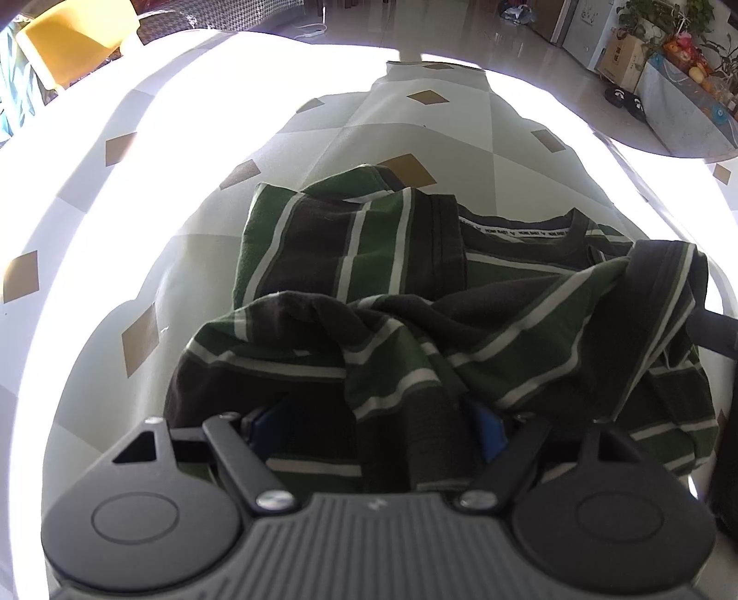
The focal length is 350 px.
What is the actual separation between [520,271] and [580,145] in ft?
1.201

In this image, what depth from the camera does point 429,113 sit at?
34.1 centimetres

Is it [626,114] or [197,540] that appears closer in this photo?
[197,540]

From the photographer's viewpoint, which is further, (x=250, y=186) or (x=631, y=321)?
(x=250, y=186)

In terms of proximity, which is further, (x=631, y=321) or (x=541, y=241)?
(x=541, y=241)

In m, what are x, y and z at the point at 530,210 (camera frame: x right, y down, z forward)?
(0.143, -0.101, 0.285)

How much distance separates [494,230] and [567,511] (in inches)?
9.05

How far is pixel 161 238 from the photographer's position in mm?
257

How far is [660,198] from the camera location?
0.405 metres

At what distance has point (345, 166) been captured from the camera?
28.0cm

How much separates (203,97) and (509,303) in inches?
17.44

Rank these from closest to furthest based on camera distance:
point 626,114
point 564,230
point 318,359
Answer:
1. point 318,359
2. point 564,230
3. point 626,114

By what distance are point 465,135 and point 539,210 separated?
0.122 meters

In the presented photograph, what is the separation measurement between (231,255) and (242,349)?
0.106 metres

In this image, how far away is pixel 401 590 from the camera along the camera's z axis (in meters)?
0.040

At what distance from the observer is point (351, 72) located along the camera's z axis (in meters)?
0.470

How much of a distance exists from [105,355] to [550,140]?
0.549 meters

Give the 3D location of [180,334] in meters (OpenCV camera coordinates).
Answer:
(-0.131, 0.010, 0.203)

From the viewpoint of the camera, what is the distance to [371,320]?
0.533ft

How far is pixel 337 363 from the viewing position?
16.7 centimetres

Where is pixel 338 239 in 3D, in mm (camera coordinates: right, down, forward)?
(-23, -50, 209)

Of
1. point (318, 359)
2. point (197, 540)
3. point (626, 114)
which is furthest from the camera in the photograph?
point (626, 114)

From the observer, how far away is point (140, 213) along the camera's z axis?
262 millimetres
